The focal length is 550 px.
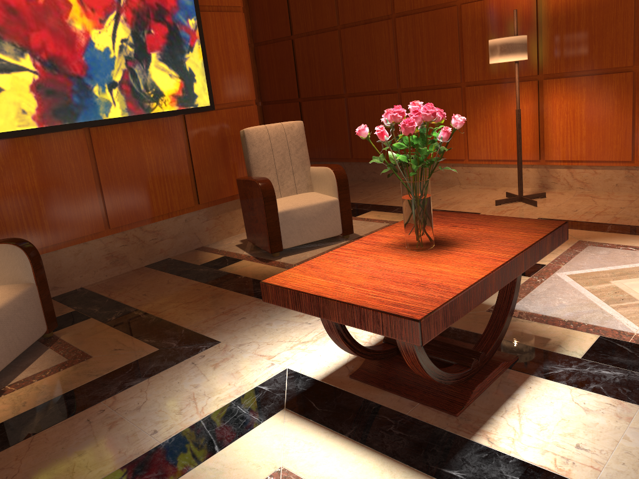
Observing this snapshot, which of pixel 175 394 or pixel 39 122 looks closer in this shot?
pixel 175 394

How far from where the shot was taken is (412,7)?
5.86 m

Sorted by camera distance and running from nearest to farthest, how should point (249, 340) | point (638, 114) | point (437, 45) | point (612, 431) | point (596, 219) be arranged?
point (612, 431)
point (249, 340)
point (596, 219)
point (638, 114)
point (437, 45)

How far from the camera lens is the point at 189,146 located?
4592 millimetres

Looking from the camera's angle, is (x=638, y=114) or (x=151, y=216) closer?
(x=151, y=216)

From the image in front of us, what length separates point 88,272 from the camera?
160 inches

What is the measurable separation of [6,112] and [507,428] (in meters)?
3.37

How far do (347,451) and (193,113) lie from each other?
3.35 metres

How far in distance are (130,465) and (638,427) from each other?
5.76 feet

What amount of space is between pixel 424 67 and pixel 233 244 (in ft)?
9.52

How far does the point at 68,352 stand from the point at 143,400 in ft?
2.70

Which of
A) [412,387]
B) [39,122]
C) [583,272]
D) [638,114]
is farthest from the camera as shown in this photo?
[638,114]

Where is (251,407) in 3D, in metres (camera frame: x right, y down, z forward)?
(-0.27, 0.77, 2.24)

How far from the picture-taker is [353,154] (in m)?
6.93

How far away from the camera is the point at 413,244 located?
224 centimetres

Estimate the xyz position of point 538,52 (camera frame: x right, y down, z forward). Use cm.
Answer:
(203, -153, 511)

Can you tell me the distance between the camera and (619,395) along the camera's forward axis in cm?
204

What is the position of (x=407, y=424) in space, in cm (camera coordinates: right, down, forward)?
(32, 76, 202)

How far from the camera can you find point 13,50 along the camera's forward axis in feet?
11.5

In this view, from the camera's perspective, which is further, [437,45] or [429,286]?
[437,45]

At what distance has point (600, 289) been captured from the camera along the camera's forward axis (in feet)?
9.76

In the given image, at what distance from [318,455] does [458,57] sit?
4697mm

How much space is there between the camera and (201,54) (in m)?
4.49
